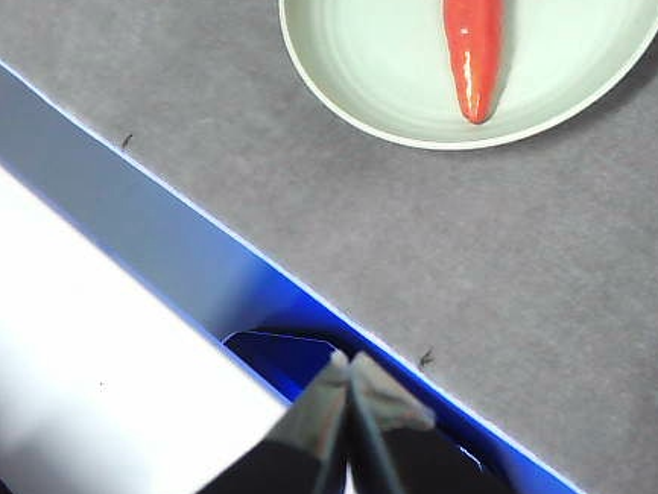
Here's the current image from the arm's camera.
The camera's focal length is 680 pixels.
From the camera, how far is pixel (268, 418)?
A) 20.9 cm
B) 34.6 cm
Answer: B
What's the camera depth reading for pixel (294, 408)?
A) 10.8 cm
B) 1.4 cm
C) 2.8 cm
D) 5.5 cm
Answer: A
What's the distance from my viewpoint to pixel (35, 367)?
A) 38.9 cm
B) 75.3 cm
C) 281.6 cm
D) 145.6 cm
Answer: A
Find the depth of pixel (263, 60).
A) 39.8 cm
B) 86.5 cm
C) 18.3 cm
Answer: A
